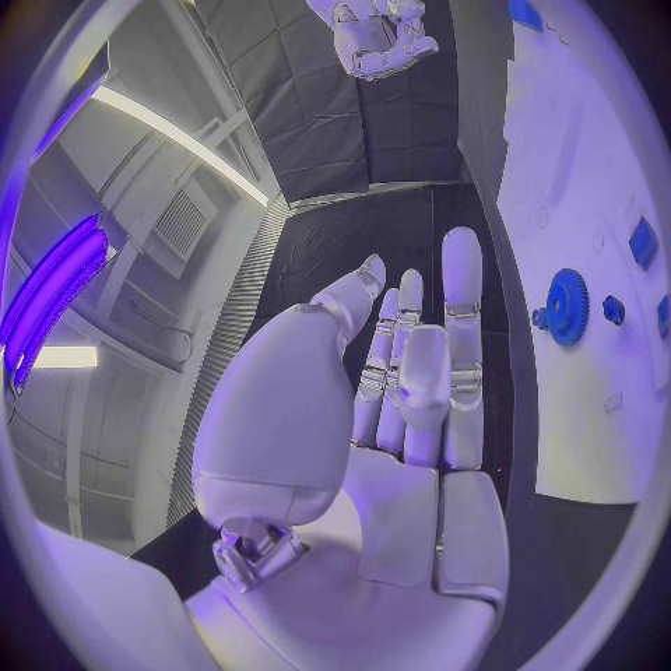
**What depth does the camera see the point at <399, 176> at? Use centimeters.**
113.7 centimeters

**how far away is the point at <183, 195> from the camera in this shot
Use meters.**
1.361 meters

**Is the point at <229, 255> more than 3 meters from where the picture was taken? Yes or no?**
no

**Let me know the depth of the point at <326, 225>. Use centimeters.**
124.8 centimeters

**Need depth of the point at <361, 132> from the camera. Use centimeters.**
91.2 centimeters

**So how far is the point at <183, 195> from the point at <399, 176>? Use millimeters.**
2072 millimeters

